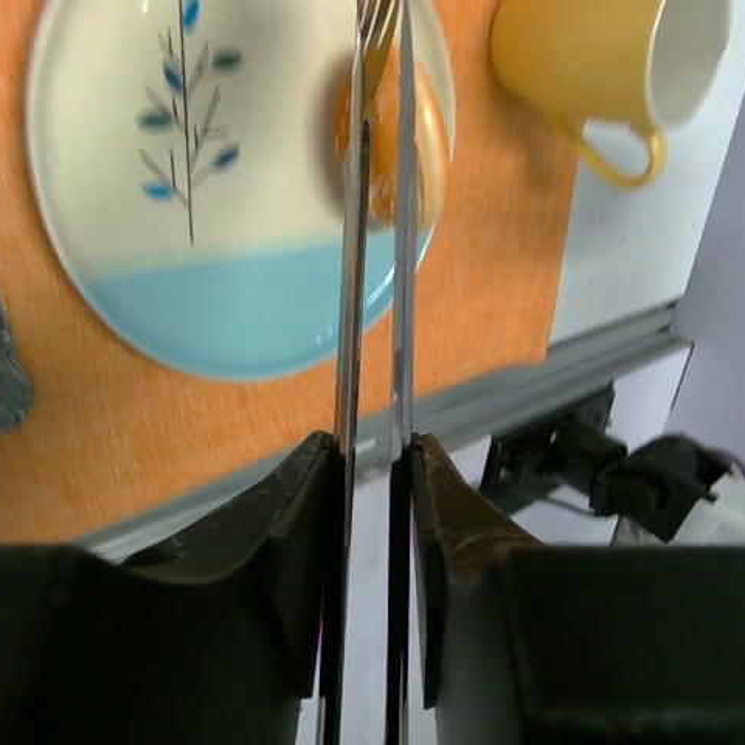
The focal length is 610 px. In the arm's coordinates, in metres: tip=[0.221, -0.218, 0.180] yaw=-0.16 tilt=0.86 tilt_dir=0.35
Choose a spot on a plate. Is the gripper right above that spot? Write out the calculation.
Plate: pixel (187, 174)
Going straight down, the gripper lands at: (118, 292)
Error right in the picture ≈ 0.036 m
Error up in the picture ≈ 0.040 m
Picture right, in the arm's axes = (cos(yaw), sin(yaw)) = (cos(-0.16), sin(-0.16)) = (0.987, -0.159)
Picture up, in the arm's axes = (-sin(yaw), cos(yaw)) = (0.159, 0.987)
Move = error right × picture right + error up × picture up = 0.036 × (0.987, -0.159) + 0.040 × (0.159, 0.987) = (0.042, 0.034) m
Target = tip + move = (0.221, -0.218) + (0.042, 0.034) = (0.263, -0.184) m
Length of the move = √(0.042² + 0.034²) = 0.054 m
Lined up (within 0.02 m)? 0.054 ≥ 0.02, so no
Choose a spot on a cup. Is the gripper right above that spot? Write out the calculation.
Cup: pixel (632, 62)
Going straight down, the gripper lands at: (118, 292)
Error right in the picture ≈ 0.214 m
Error up in the picture ≈ 0.078 m
Picture right, in the arm's axes = (cos(yaw), sin(yaw)) = (cos(-0.16), sin(-0.16)) = (0.987, -0.159)
Picture up, in the arm's axes = (-sin(yaw), cos(yaw)) = (0.159, 0.987)
Move = error right × picture right + error up × picture up = 0.214 × (0.987, -0.159) + 0.078 × (0.159, 0.987) = (0.224, 0.043) m
Target = tip + move = (0.221, -0.218) + (0.224, 0.043) = (0.445, -0.175) m
Length of the move = √(0.224² + 0.043²) = 0.228 m
Lined up (within 0.02 m)? 0.228 ≥ 0.02, so no
